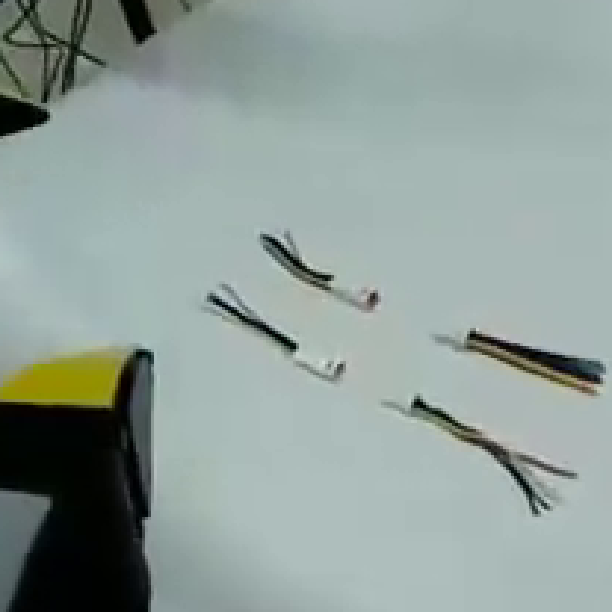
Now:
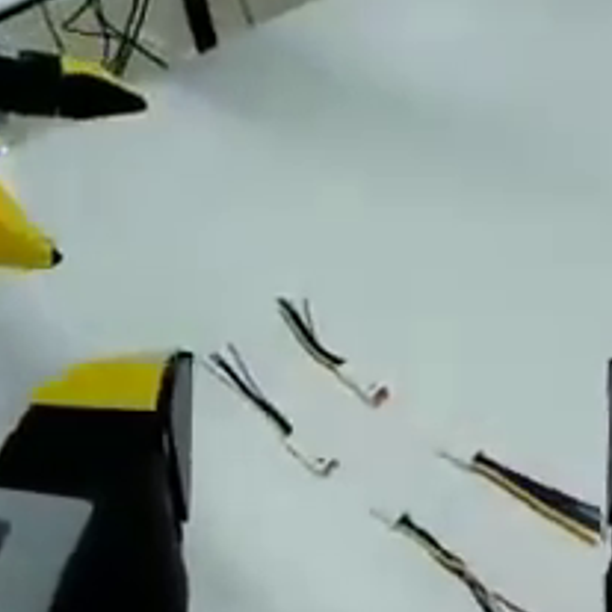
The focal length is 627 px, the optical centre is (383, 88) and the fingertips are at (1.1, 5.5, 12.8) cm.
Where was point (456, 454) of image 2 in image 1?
[452, 337]
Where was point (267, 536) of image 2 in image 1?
[290, 442]
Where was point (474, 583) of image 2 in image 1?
[495, 449]
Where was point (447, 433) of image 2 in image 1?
[441, 320]
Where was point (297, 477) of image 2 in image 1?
[307, 384]
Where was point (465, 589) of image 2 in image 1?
[487, 456]
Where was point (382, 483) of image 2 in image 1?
[389, 376]
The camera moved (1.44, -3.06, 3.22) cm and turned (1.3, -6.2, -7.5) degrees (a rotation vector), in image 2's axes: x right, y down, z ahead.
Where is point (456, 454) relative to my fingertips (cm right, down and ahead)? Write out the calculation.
Match in image 1: (452, 337)
Lens distortion: too large to triangulate
Estimated depth ≈ 24.2 cm
Right of the camera ≈ 3.2 cm
Down from the camera ≈ 16.2 cm
From the fingertips = (right, down, depth) - fingertips = (3.2, 16.2, 24.2) - (1.1, 5.5, 12.8) = (2.1, 10.7, 11.4) cm
Would closing now pinch that exact spot? no
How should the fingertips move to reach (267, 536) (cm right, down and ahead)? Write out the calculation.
Match in image 1: (290, 442)
Lens distortion: too large to triangulate
Estimated depth ≈ 21.2 cm
Right of the camera ≈ -4.9 cm
Down from the camera ≈ 19.0 cm
From the fingertips = (right, down, depth) - fingertips = (-4.9, 19.0, 21.2) - (1.1, 5.5, 12.8) = (-6.0, 13.5, 8.4) cm
Would closing now pinch that exact spot? no
